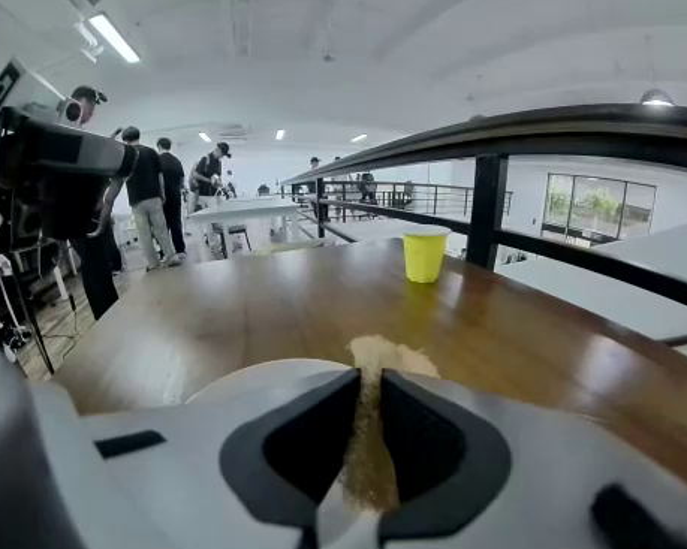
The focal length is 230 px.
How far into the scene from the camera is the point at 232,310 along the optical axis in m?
0.27

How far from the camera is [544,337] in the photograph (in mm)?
177

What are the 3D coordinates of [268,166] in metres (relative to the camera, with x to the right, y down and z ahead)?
(-1.651, -2.290, 4.489)

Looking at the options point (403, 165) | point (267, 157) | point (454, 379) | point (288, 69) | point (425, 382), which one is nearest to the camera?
point (425, 382)

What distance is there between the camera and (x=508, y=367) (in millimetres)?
154

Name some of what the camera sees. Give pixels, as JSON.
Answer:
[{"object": "soft tan sponge", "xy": [374, 370]}]

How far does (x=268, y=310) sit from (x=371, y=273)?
17.6 centimetres

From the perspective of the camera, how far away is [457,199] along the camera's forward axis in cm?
513.2

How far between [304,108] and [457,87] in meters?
3.12

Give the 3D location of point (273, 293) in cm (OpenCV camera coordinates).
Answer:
(-9.7, 2.7, 30.8)

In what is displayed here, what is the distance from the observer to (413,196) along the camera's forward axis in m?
4.99

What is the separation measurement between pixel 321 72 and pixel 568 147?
430.8 cm

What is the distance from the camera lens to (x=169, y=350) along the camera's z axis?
0.625 feet

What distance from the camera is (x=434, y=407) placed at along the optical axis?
0.226ft

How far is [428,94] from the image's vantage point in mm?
3476

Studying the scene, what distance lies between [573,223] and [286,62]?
6762 mm

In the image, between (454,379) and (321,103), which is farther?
(321,103)

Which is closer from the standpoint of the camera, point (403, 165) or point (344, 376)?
point (344, 376)
